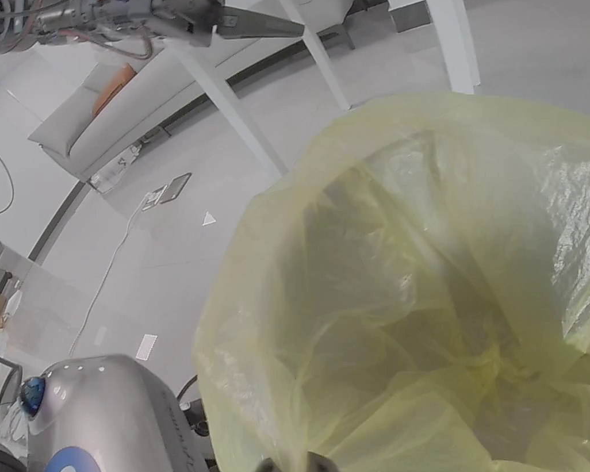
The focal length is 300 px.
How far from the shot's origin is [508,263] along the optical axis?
162 millimetres

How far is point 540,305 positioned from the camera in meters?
0.153

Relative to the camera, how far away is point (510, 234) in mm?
152

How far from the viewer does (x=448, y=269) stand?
187 mm

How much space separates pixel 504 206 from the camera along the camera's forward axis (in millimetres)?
147

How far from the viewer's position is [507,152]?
5.33 inches

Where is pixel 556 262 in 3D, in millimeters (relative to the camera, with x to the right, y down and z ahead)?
(144, 7, 132)

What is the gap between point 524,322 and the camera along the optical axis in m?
0.174

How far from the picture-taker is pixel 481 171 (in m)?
0.147

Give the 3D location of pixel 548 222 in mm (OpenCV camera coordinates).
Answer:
(134, -14, 132)

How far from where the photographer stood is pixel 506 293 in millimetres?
174
